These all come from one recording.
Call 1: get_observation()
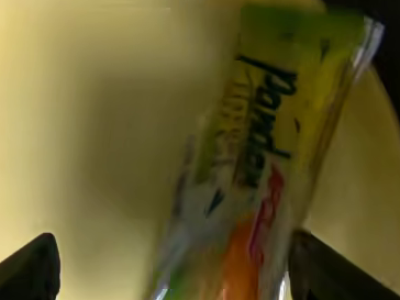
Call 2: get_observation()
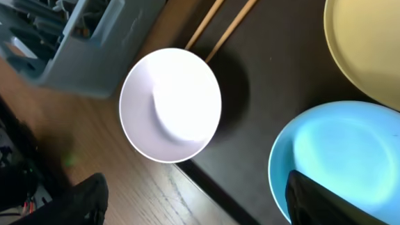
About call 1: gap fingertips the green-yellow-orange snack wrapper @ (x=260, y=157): 1.6 inches
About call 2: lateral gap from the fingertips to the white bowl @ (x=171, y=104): left: 1.0 inches
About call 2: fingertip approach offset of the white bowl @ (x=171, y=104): 7.4 inches
